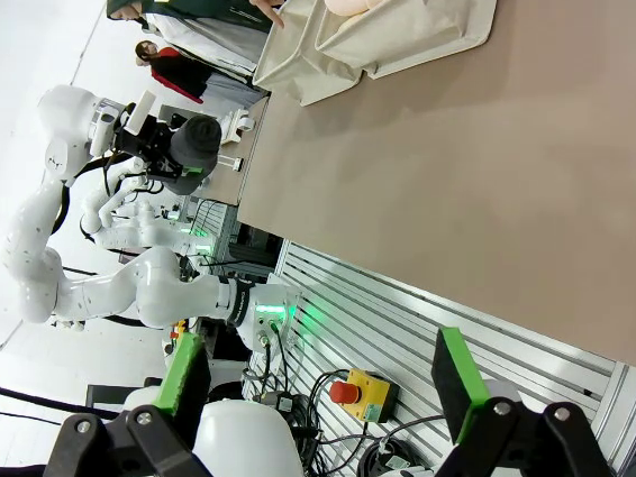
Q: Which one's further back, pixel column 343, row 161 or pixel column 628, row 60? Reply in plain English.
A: Comparing pixel column 343, row 161 with pixel column 628, row 60, the object at greater depth is pixel column 343, row 161.
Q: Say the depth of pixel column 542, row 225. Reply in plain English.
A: The distance between the lens and pixel column 542, row 225 is 13.2 in.
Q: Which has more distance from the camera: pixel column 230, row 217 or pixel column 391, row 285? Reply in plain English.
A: Between pixel column 391, row 285 and pixel column 230, row 217, the greater distance from the camera belongs to pixel column 230, row 217.
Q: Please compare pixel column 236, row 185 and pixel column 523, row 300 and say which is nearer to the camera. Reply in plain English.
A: The nearer to the camera, of pixel column 236, row 185 and pixel column 523, row 300, is pixel column 523, row 300.
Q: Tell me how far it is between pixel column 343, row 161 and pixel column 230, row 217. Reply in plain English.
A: The estimated distance from pixel column 230, row 217 to pixel column 343, row 161 is 56.8 in.
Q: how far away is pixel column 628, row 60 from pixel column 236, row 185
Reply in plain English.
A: The estimated distance from pixel column 628, row 60 to pixel column 236, row 185 is 74.4 in.
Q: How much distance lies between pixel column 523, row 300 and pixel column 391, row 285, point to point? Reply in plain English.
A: The Euclidean distance from pixel column 523, row 300 to pixel column 391, row 285 measures 15.9 in.
